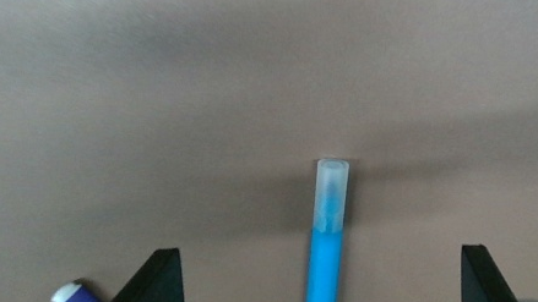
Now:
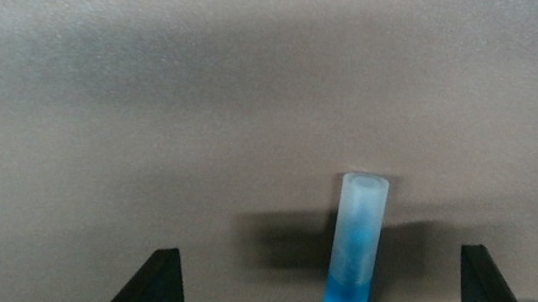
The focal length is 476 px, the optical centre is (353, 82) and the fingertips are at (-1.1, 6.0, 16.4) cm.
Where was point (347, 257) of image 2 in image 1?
[323, 216]
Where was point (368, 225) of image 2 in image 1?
[337, 193]
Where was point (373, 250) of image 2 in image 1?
[341, 210]
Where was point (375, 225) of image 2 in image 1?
[342, 193]
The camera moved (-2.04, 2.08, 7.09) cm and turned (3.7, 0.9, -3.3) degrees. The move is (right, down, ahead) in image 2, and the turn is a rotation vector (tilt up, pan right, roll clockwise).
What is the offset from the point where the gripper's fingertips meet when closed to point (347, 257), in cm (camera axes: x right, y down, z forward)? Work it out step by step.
Same point in image 1: (323, 216)
Lens distortion: small
With the camera's turn undone = (323, 216) rotated by (-3.7, -0.9, 3.3) degrees = (306, 248)
Shift in x = 306 - 347 = -41 px
Pixels from centre = 306 - 353 = -47 px
Depth = (focal length · move right - pixels from centre · move ahead) / shift = (476 · (-2.04) - (-47) · 7.09) / (-41) = (-971.04 - (-333.23)) / (-41) = -637.81 / (-41) = 15.6 cm
Right of the camera = (x - centre x) · depth / focal length = (347 - 353) · 15.6 / 476 = -0.2 cm
Down from the camera = (y - centre y) · depth / focal length = (257 - 82) · 15.6 / 476 = 5.7 cm
Offset = (right, down, depth) - fingertips = (-0.2, 5.7, 15.6) - (-1.1, 6.0, 16.4) = (0.9, -0.3, -0.8) cm
Between the fingers? yes
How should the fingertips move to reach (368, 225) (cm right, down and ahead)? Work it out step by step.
Same point in image 1: (337, 193)
Lens distortion: small
With the camera's turn undone = (337, 193) rotated by (-3.7, -0.9, 3.3) degrees = (322, 225)
Shift in x = 322 - 368 = -46 px
Pixels from centre = 322 - 353 = -31 px
Depth = (focal length · move right - pixels from centre · move ahead) / shift = (476 · (-2.04) - (-31) · 7.09) / (-46) = (-971.04 - (-219.79)) / (-46) = -751.25 / (-46) = 16.3 cm
Right of the camera = (x - centre x) · depth / focal length = (368 - 353) · 16.3 / 476 = 0.5 cm
Down from the camera = (y - centre y) · depth / focal length = (225 - 82) · 16.3 / 476 = 4.9 cm
Offset = (right, down, depth) - fingertips = (0.5, 4.9, 16.3) - (-1.1, 6.0, 16.4) = (1.6, -1.1, -0.1) cm
Between the fingers? maybe
